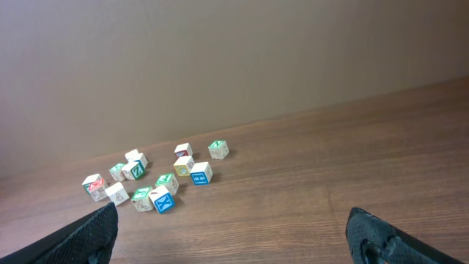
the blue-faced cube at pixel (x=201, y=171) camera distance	43.8 cm
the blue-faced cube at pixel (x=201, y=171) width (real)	3.9 cm
